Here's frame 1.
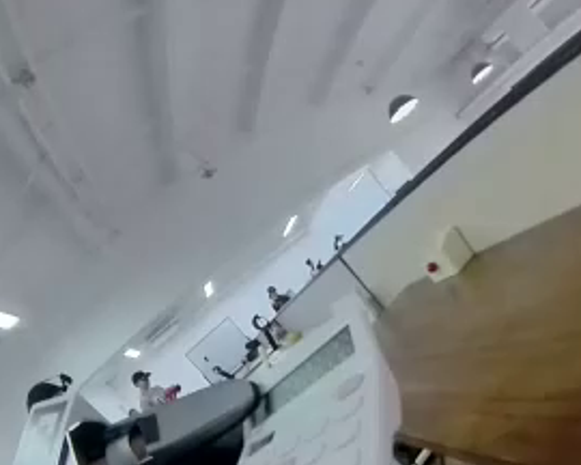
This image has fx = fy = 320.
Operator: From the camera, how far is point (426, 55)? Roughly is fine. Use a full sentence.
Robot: The camera sees point (426, 55) at a depth of 5.1 m.
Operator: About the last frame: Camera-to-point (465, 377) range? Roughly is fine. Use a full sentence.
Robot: The camera sees point (465, 377) at a depth of 0.4 m.
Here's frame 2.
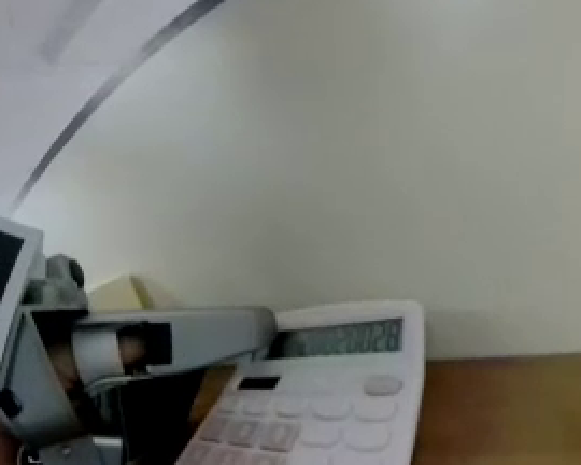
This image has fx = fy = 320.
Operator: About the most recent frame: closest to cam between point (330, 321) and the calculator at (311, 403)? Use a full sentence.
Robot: Out of point (330, 321) and the calculator at (311, 403), closest to the camera is the calculator at (311, 403).
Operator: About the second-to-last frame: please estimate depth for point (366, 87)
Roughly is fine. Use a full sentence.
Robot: The camera is separated from point (366, 87) by 5.3 m.
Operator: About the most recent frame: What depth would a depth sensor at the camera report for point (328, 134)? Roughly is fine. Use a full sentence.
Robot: Point (328, 134) has a depth from the camera of 0.2 m.
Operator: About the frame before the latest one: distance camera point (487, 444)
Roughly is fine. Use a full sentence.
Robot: Point (487, 444) is at a depth of 0.2 m.
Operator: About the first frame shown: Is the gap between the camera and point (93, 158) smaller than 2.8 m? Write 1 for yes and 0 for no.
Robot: 0
